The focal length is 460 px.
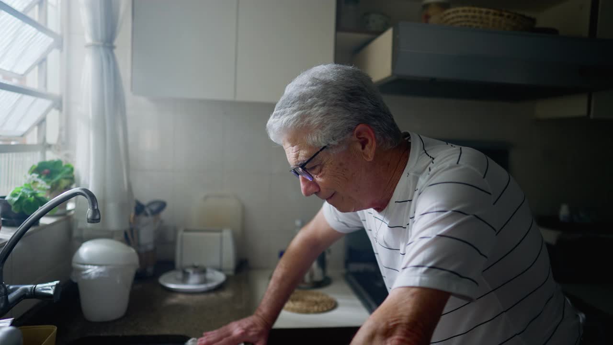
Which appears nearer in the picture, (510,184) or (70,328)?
(510,184)

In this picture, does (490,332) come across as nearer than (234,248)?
Yes

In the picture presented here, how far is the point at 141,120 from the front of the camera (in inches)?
82.9

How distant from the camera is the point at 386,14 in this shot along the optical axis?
7.04ft

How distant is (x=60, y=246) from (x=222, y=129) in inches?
34.2

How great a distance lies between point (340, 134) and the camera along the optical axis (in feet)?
3.22

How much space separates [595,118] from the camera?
6.36 feet

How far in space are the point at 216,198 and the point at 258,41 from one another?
76 cm

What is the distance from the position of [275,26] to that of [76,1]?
93 centimetres

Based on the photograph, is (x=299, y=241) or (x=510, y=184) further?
(x=299, y=241)

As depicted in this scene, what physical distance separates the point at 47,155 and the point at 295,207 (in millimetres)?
1103

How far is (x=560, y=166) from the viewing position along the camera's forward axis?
2408 millimetres

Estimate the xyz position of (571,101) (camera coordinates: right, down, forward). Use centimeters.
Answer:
(118, -32, 206)

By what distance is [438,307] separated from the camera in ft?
2.48

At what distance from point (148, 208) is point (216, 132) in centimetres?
48

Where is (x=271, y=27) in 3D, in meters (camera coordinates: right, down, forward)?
(-0.14, -0.58, 1.85)

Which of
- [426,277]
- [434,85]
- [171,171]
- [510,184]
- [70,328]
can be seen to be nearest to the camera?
[426,277]

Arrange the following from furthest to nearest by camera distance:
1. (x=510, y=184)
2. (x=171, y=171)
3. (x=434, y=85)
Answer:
1. (x=171, y=171)
2. (x=434, y=85)
3. (x=510, y=184)

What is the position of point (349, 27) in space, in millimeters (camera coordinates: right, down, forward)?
(189, -640, 2041)

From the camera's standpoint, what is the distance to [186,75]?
5.95 feet

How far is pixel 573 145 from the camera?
241cm

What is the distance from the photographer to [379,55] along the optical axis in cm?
177

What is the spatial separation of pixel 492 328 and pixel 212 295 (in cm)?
108
